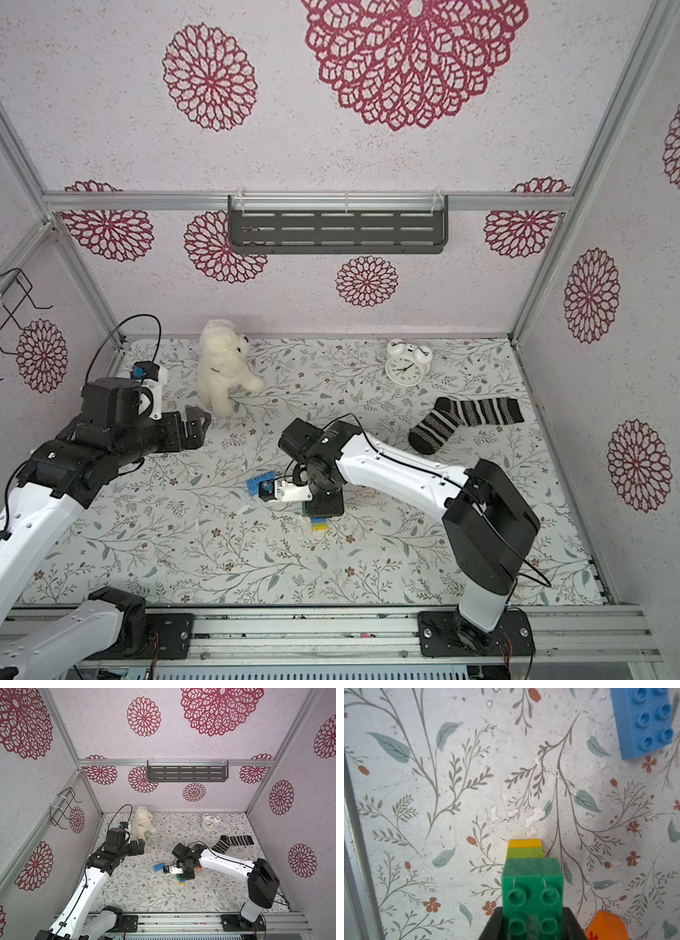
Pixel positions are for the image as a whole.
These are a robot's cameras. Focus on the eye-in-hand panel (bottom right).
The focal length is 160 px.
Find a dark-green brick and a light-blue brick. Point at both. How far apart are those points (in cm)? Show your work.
Dark-green brick: pixel (533, 882), depth ≈ 7.8 cm
Light-blue brick: pixel (643, 721), depth ≈ 12.6 cm
Gap across the image ≈ 13.5 cm
Depth gap = 12.6 - 7.8 = 4.8 cm
Distance = sqrt(gap across the image^2 + depth gap^2) = sqrt(13.5^2 + 4.8^2) = 14.3 cm
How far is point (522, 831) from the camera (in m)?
0.162
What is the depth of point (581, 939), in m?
0.069
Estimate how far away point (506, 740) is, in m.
0.138
